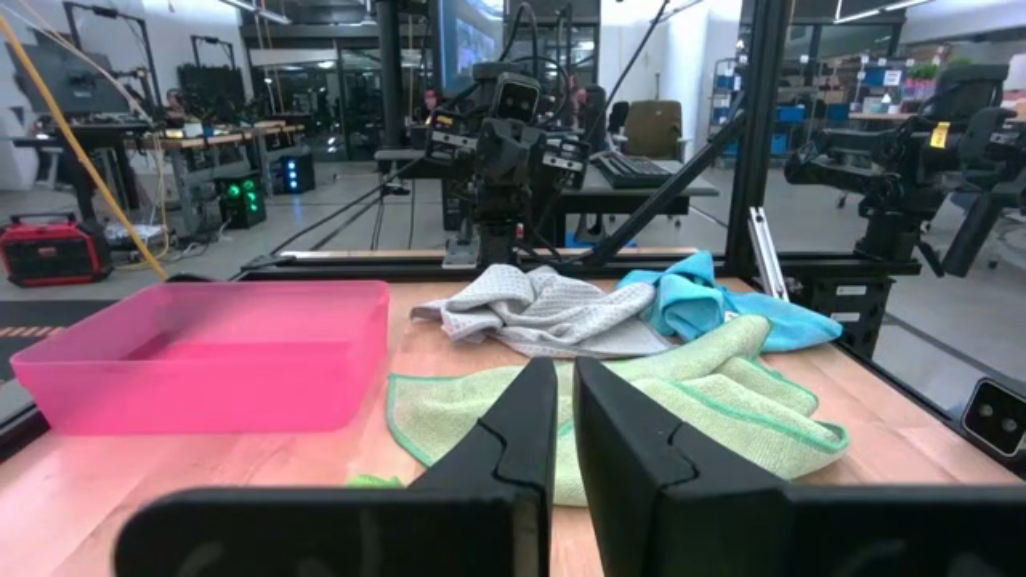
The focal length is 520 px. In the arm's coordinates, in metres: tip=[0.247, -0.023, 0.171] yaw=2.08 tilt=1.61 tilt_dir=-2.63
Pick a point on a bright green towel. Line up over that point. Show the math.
Bright green towel: pixel (707, 379)
Spot straight below the gripper: below the picture
Error right in the picture ≈ 0.131 m
Error up in the picture ≈ 0.251 m
Picture right, in the arm's axes = (cos(yaw), sin(yaw)) = (cos(2.08), sin(2.08)) = (-0.487, 0.873)
Picture up, in the arm's axes = (-sin(yaw), cos(yaw)) = (-0.873, -0.487)
Move = error right * picture right + error up * picture up = 0.131 * (-0.487, 0.873) + 0.251 * (-0.873, -0.487) = (-0.283, -0.008) m
New position = tip + move = (0.247, -0.023) + (-0.283, -0.008) = (-0.036, -0.031) m
Length of the move = sqrt((-0.283)^2 + (-0.008)^2) = 0.283 m
Lined up to begin with (within 0.02 m)? 0.283 >= 0.02, so no
